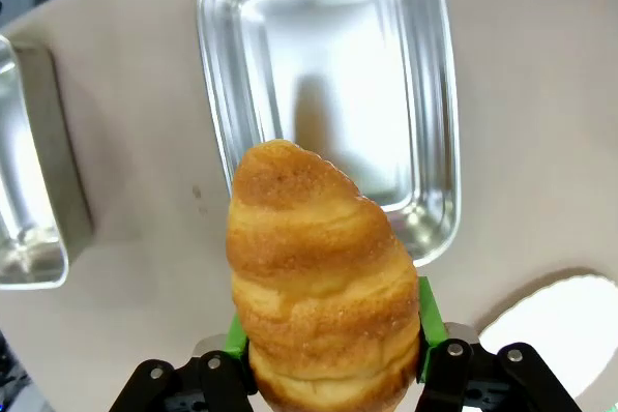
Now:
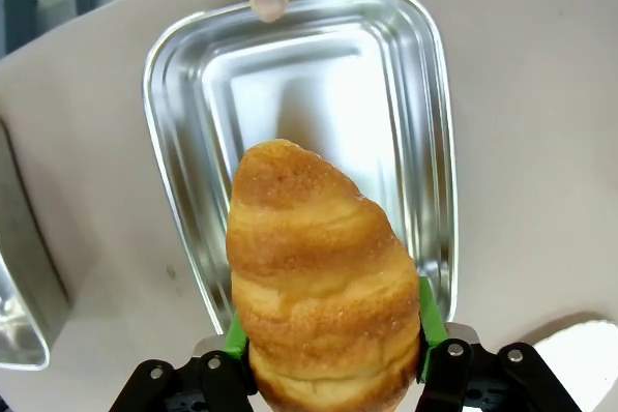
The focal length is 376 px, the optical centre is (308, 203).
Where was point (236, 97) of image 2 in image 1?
[268, 33]
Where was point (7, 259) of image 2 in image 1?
[43, 170]
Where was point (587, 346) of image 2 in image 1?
[584, 304]
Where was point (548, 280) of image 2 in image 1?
[544, 227]
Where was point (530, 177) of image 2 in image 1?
[525, 124]
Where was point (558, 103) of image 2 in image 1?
[550, 59]
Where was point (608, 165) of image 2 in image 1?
[599, 122]
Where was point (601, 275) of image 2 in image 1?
[597, 232]
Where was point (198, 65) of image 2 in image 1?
[237, 4]
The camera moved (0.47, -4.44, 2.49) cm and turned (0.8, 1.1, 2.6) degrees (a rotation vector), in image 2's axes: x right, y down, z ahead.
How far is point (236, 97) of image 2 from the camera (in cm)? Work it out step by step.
Match in image 1: (268, 33)
Lens distortion: too large to triangulate
Estimated depth ~ 19.1 cm
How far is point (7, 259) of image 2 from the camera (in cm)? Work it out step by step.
Match in image 1: (43, 170)
Lens distortion: too large to triangulate
Estimated depth ~ 17.3 cm
